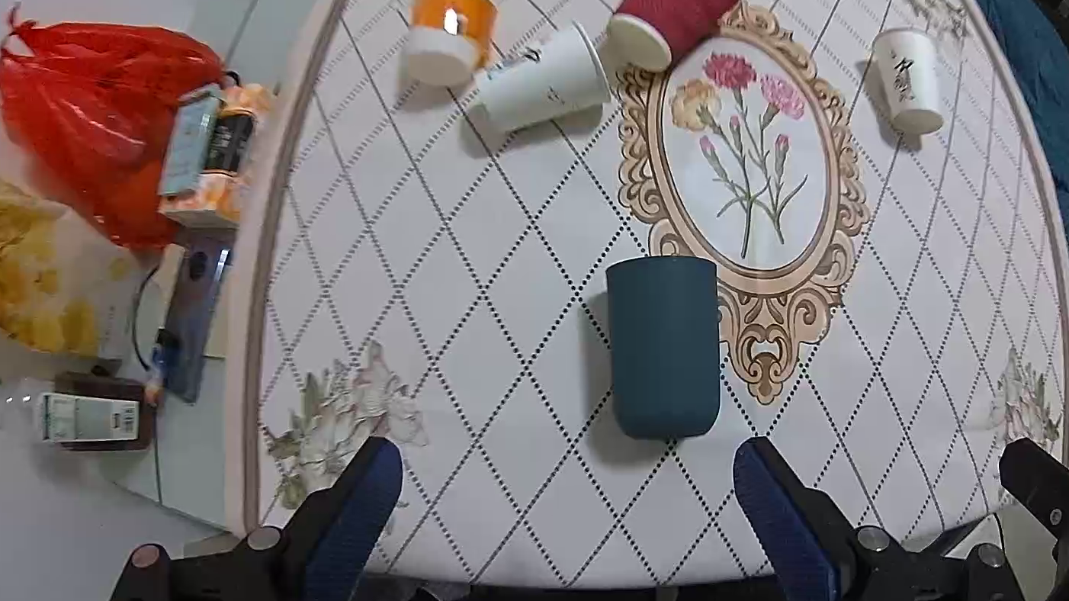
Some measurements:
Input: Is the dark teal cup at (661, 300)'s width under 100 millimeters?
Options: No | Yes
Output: Yes
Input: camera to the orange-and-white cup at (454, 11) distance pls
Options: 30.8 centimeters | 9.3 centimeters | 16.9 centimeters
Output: 30.8 centimeters
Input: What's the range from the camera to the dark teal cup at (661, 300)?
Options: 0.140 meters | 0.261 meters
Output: 0.261 meters
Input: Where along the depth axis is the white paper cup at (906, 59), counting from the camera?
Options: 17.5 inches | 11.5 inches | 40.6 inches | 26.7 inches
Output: 11.5 inches
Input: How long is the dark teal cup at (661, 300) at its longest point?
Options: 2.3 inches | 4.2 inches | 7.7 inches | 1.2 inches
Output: 4.2 inches
